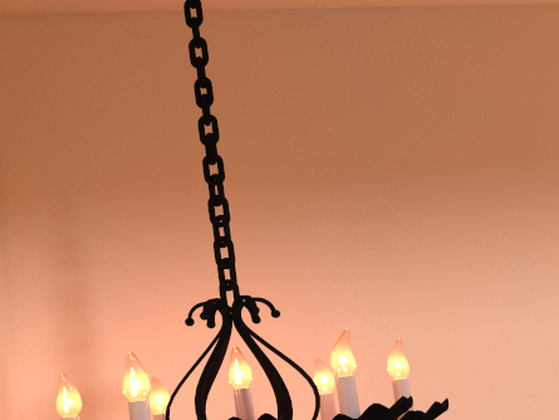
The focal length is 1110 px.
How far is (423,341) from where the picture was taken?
2.16 m

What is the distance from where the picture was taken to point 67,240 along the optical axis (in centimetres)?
212

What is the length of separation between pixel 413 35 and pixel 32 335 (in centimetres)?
98

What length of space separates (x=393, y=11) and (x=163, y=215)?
656 mm

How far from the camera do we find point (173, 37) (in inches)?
89.4

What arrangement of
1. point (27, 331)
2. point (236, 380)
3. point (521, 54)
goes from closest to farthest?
point (236, 380)
point (27, 331)
point (521, 54)

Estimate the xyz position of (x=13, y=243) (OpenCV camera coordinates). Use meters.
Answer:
(-0.48, 0.06, 2.11)

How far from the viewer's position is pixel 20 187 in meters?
2.14

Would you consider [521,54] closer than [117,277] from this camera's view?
No

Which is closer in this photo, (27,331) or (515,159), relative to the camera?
(27,331)

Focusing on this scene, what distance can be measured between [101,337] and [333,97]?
2.18 feet

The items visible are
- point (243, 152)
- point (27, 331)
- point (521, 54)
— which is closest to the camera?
point (27, 331)

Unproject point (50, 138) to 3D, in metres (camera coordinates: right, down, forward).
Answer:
(-0.43, -0.13, 2.17)

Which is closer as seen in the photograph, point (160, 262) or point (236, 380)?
point (236, 380)

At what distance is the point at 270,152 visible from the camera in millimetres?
2226

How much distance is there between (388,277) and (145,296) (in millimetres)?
470

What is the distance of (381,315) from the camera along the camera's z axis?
217 cm

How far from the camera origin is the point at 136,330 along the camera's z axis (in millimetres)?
2095

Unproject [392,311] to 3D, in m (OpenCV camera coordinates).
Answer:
(0.22, 0.20, 2.17)

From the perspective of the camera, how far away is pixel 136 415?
4.73 feet

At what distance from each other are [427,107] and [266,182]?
38 centimetres

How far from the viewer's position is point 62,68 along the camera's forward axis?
222 cm

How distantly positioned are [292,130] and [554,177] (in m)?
0.56
